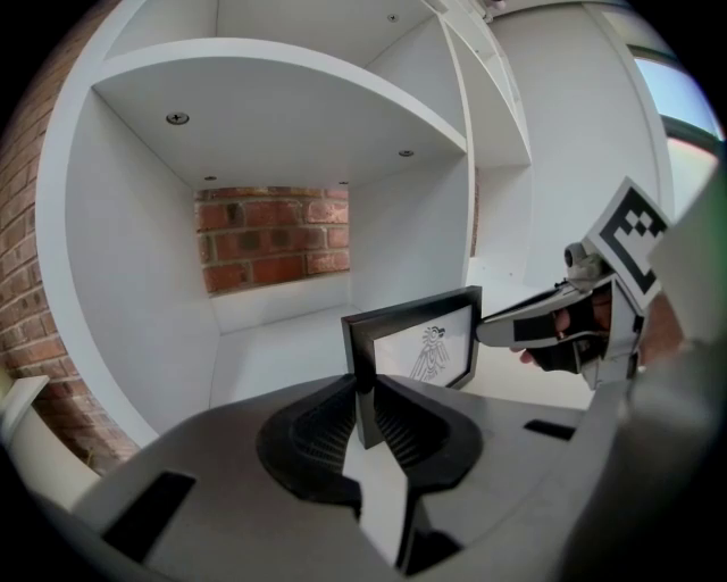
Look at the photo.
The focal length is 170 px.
Operator: Where along the depth axis is the surface at <311, 150>, counting from the camera? [inches] Tell me briefly.
Robot: It's about 5.2 inches away.
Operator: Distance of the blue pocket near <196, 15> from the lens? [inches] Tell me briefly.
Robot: This photo doesn't show any blue pocket.
Operator: The surface at <362, 155> vs the red brick wall near <273, 239>, which is nearer the lens? Tell me briefly.
Robot: Pretty sure it's the surface at <362, 155>.
Operator: How far does the surface at <362, 239> lie from the point of view of this shot? [inches] Tell me briefly.
Robot: 11.2 inches or so.
Operator: Is a white shelf in the frame? (yes/no)
Robot: yes
